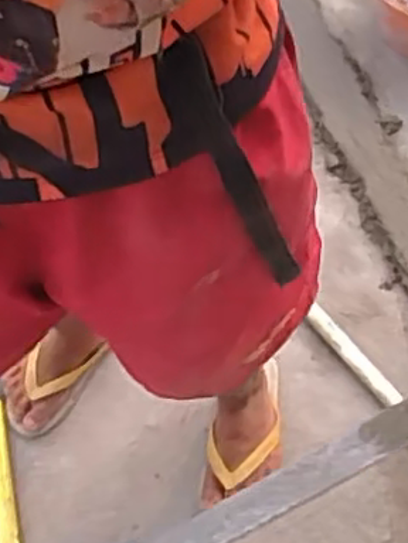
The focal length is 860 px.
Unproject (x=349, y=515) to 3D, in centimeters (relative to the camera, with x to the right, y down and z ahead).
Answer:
(20.3, 33.8, 121.5)

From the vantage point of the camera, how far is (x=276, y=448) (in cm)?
122.0

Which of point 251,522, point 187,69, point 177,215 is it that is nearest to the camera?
point 187,69

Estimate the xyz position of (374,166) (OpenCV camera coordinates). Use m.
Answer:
(0.282, -0.174, 1.396)

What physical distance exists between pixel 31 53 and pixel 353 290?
1073 millimetres

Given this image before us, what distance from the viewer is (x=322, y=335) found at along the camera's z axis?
1.302 m

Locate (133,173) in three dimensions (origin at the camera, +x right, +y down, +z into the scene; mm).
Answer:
(-42, -61, 530)

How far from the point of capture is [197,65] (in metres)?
0.491

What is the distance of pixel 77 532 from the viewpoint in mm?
1241

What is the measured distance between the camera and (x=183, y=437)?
49.48 inches

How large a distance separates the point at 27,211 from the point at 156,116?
4.14 inches

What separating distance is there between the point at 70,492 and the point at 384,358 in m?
0.495

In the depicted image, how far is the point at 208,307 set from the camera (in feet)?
2.286

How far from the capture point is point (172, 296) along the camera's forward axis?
2.181 feet

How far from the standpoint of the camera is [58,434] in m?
1.317

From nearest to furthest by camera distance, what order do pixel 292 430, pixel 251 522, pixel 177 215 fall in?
pixel 177 215, pixel 251 522, pixel 292 430

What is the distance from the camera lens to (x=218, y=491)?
120.5 cm

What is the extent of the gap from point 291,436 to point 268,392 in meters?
0.078

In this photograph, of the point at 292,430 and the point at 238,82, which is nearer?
the point at 238,82

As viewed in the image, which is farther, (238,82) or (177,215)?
(177,215)

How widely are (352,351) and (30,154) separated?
0.860 m

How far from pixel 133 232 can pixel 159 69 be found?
13.1cm
